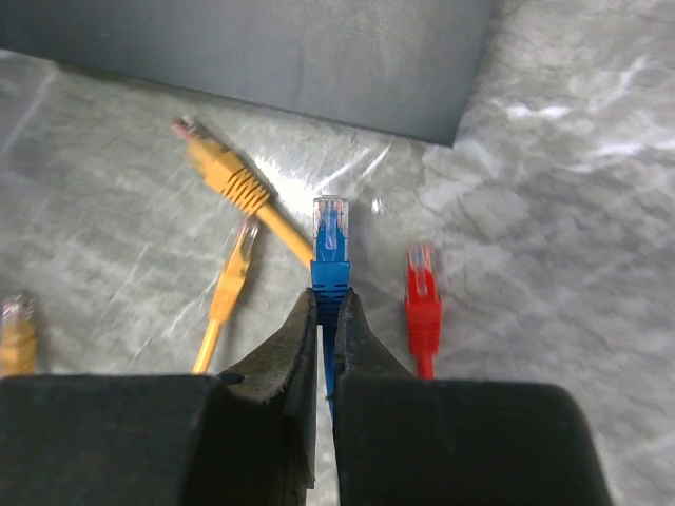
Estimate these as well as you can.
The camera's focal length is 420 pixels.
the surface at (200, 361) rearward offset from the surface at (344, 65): 57 millimeters
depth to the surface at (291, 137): 152 millimeters
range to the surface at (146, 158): 165 millimeters
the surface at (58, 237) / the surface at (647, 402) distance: 253 millimeters
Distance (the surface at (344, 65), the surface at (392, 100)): 17 millimeters
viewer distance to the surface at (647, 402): 155 millimeters
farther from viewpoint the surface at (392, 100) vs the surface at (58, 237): The surface at (58, 237)
